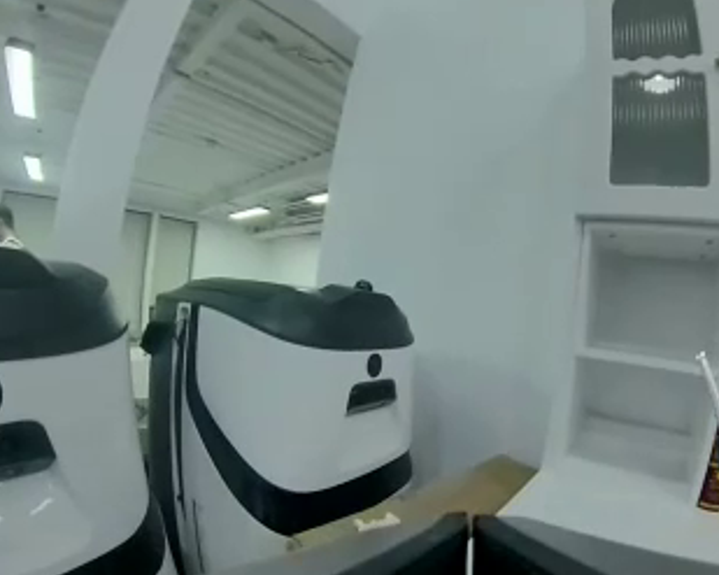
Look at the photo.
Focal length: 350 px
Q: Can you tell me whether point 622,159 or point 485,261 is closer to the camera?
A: point 622,159
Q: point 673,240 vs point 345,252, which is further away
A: point 345,252
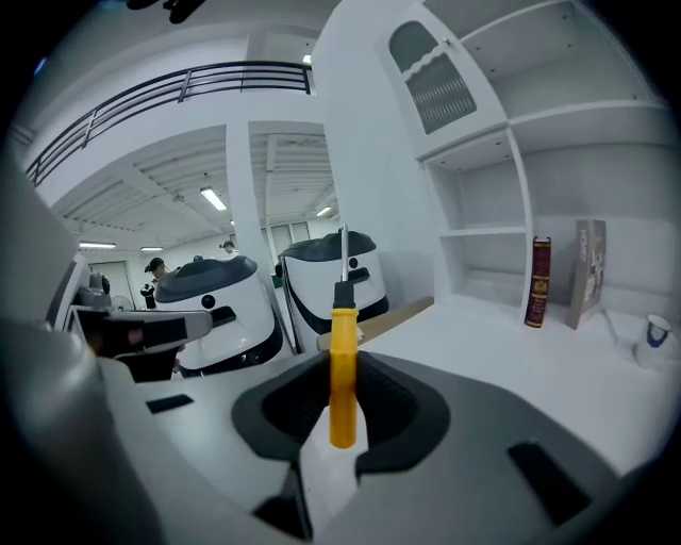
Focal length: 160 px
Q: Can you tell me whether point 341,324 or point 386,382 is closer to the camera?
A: point 386,382
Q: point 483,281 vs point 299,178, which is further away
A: point 299,178
